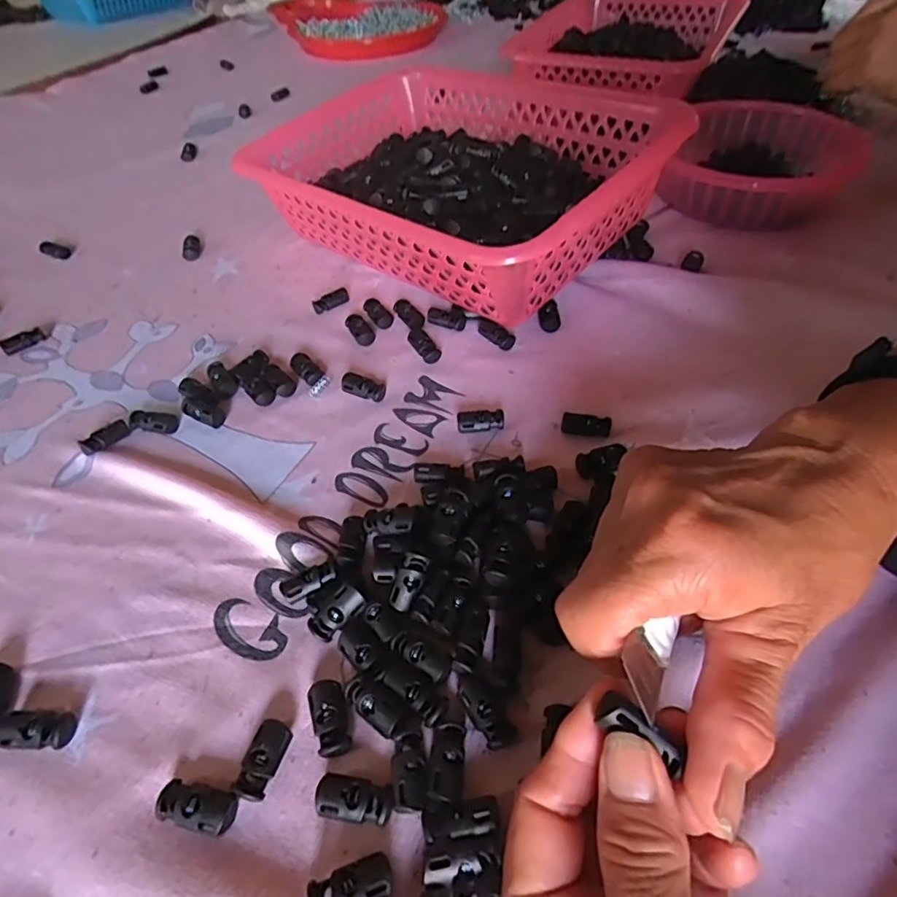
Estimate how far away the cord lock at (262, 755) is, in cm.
22.4
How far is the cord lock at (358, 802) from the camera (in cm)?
21.3
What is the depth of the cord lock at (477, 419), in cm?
34.1
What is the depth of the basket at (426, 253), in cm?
45.6
